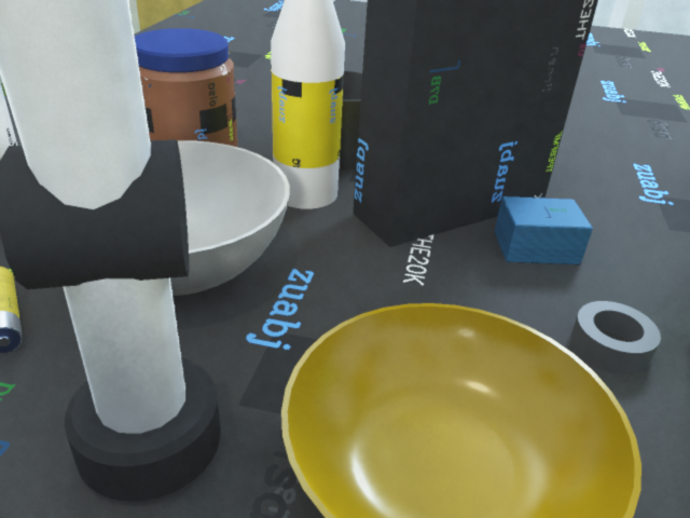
Checking: how far is the box at column 541, row 230 from my camera right now?
Options: 474 mm | 751 mm
474 mm
Calculate the distance from the box at column 541, row 230 to the bowl at column 455, row 422.
Options: 194 mm | 816 mm | 506 mm | 314 mm
194 mm
Calculate the distance from the point at column 548, row 98 to the point at column 679, row 166.
Options: 140 mm | 77 mm | 467 mm | 256 mm
256 mm
